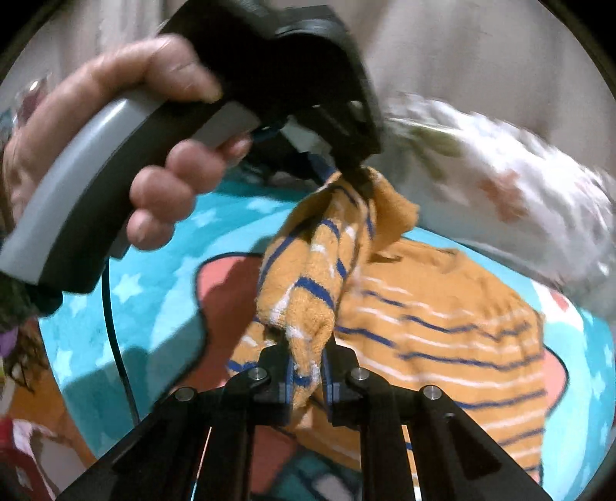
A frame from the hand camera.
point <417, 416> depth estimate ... 0.061 m.
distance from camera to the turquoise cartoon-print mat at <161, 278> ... 0.276 m.
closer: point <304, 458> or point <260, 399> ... Point <260, 399>.
